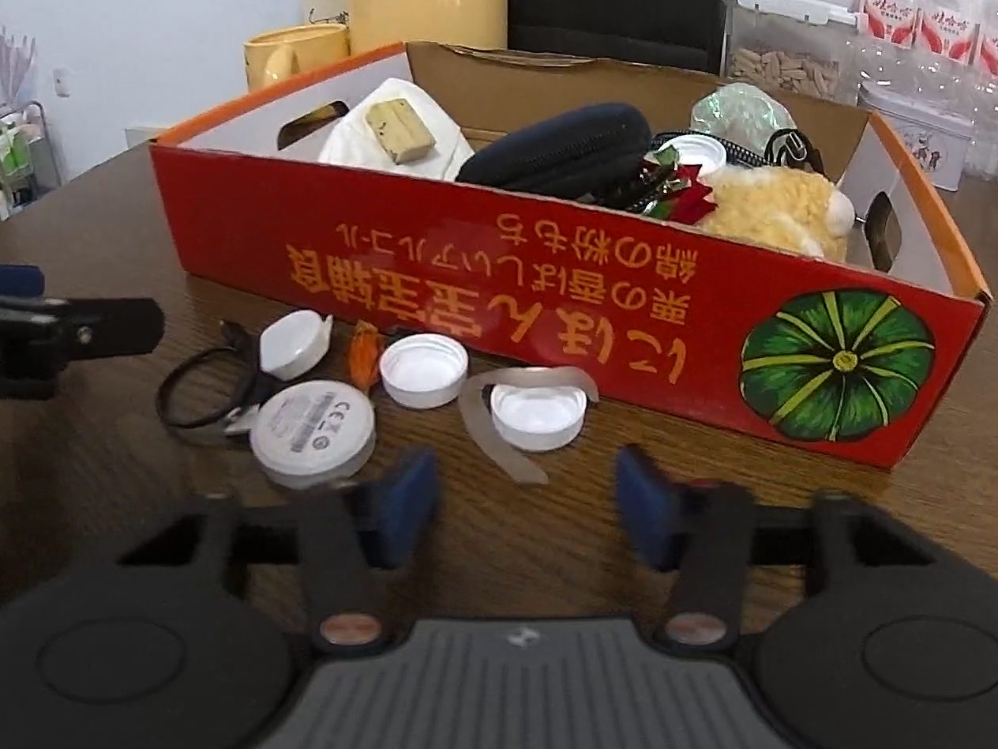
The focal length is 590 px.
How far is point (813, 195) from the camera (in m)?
0.21
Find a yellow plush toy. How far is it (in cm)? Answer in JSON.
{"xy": [771, 214], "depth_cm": 19.2}
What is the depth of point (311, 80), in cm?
30.8
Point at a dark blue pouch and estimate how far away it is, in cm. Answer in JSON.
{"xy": [557, 146], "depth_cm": 18.7}
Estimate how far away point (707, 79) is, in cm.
32.4
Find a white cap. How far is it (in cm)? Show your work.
Location: (538, 415)
Endpoints: (491, 418), (584, 420)
Span in the image = √((584 − 491)² + (420 − 418)²) = 93 px
Actual span ≈ 2.8 cm
Depth = focal length × actual span ÷ span in the image = 590 × 2.8 ÷ 93 = 17.8 cm
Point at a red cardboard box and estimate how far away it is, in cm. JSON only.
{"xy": [493, 268], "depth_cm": 18.1}
